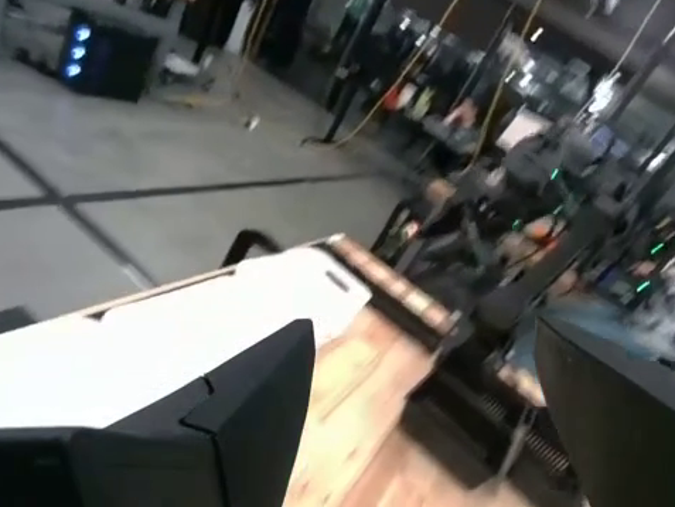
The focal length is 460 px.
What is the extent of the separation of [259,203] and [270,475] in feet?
10.339

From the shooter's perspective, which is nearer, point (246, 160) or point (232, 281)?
point (232, 281)

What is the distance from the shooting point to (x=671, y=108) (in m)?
3.450

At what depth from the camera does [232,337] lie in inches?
20.61

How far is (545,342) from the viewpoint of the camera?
3.71 inches

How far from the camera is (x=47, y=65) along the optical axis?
3239 millimetres

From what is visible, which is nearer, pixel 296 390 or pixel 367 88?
pixel 296 390

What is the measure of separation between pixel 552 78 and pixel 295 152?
2.408 metres

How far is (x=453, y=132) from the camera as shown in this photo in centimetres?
414.8

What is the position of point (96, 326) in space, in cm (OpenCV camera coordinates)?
(-22.4, 6.8, 44.9)

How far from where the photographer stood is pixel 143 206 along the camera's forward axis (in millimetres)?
2481

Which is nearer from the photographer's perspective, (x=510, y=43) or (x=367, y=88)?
(x=510, y=43)

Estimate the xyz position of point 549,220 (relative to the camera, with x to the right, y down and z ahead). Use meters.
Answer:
(0.289, -0.045, 0.599)

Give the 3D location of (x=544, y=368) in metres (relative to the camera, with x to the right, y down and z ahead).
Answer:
(0.045, 0.025, 0.095)

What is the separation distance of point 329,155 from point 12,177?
311.9 centimetres

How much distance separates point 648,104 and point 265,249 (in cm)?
399.2

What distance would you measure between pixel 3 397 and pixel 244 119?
171.09 inches

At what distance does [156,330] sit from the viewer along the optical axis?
48.2cm

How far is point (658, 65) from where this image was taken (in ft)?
11.324

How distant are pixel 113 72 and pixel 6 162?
1.317 metres

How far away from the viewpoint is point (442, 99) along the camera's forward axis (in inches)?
163.92

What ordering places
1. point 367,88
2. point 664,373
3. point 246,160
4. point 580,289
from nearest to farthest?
point 664,373, point 580,289, point 246,160, point 367,88

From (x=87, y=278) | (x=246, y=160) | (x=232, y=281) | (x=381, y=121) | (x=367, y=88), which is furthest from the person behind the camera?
(x=381, y=121)
